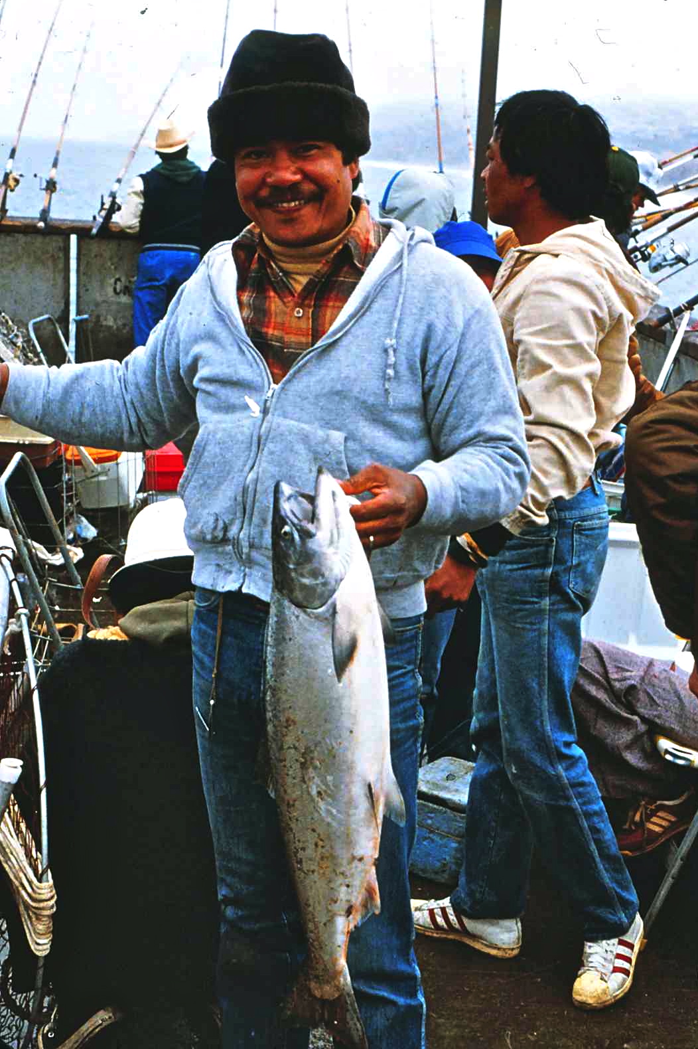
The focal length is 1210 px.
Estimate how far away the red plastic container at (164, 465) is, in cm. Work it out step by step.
Endpoints: (169, 443), (169, 494)
Real size ≈ 24.1 cm
Size in pixels = 494 − 443 = 51 px
Distance = focal length × real size ÷ size in pixels = 1210 × 24.1 ÷ 51 = 571.8 cm
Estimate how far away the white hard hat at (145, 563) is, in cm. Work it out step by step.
Endpoints: (177, 497), (120, 615)
Real size ≈ 31.4 cm
Size in pixels = √((177 − 120)² + (615 − 497)²) = 131 px
Distance = focal length × real size ÷ size in pixels = 1210 × 31.4 ÷ 131 = 290.0 cm
